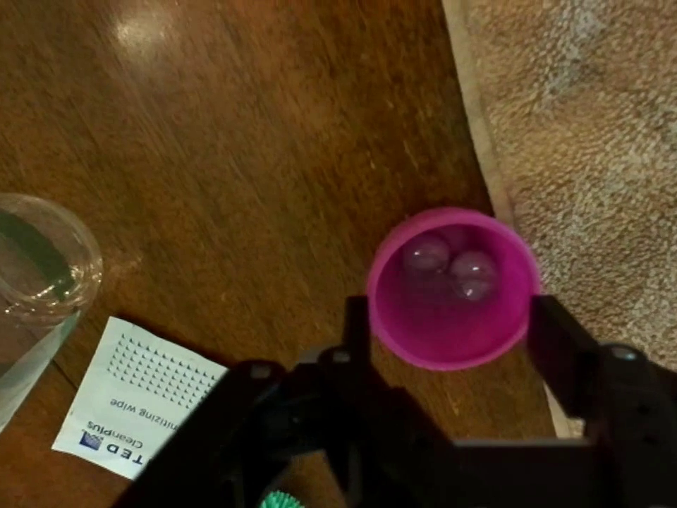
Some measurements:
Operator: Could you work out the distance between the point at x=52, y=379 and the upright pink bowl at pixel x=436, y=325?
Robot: Looks like 6.8 inches.
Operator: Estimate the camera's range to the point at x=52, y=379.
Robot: Its depth is about 9.4 inches.
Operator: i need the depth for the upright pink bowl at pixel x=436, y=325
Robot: 8.0 inches from the camera.
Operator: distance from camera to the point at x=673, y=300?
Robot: Maybe 8.1 inches.
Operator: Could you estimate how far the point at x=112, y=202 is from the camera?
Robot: About 8.1 inches from the camera.
